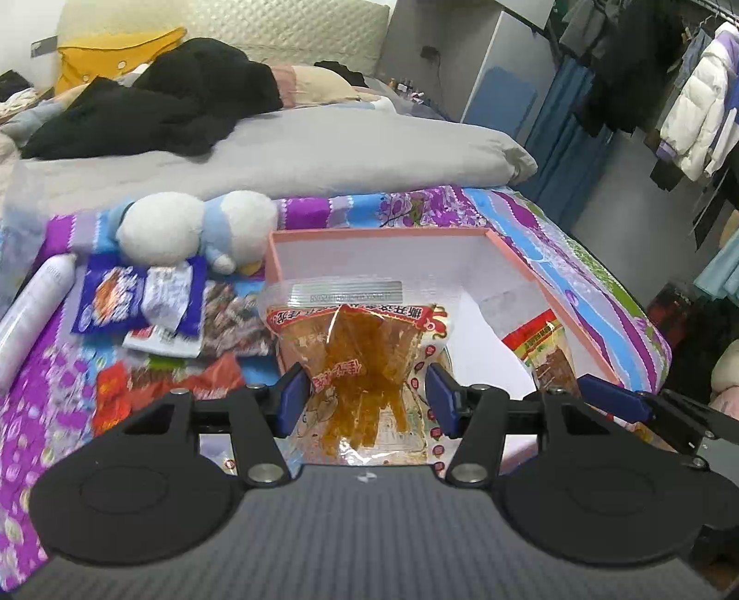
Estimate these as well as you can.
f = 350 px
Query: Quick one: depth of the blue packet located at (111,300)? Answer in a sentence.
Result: The z-distance from the camera to the blue packet located at (111,300) is 12.8 inches.
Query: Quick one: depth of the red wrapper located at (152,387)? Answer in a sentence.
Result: The z-distance from the camera to the red wrapper located at (152,387) is 11.2 inches.
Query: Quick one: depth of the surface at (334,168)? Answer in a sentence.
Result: The z-distance from the camera to the surface at (334,168) is 25.2 inches.
